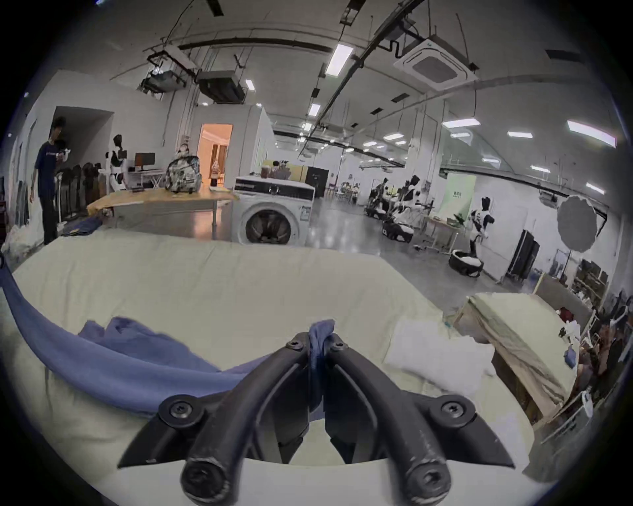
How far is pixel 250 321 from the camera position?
1.382 feet

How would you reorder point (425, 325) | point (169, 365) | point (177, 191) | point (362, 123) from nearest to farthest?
point (169, 365) → point (425, 325) → point (177, 191) → point (362, 123)

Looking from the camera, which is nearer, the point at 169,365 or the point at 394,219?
the point at 169,365

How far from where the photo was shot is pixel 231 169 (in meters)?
5.331

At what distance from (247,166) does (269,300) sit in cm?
611.0

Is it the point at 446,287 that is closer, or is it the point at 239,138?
the point at 446,287

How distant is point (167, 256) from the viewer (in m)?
0.590

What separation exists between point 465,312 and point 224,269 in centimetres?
161.7

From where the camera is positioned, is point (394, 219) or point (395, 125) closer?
point (394, 219)

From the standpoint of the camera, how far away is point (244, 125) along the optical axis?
4.837 m

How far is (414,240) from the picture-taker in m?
4.412

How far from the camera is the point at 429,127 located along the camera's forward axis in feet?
15.838

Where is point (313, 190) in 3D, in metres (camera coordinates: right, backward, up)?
(-0.020, -1.318, 0.455)

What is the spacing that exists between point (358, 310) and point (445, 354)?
28.5cm

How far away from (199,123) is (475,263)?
8.393 m

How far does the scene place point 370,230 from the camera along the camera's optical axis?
4614mm

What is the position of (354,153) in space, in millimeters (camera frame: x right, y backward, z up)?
(1583, -7006, 4163)

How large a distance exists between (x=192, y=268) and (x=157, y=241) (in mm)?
350

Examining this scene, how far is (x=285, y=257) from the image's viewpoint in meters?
0.789

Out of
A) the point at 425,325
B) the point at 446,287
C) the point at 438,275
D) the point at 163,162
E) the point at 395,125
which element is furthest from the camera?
the point at 395,125

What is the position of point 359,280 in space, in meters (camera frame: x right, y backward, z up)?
(0.171, -0.728, -0.108)

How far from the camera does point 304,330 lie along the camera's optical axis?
433 millimetres

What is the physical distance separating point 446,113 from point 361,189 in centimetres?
475.8
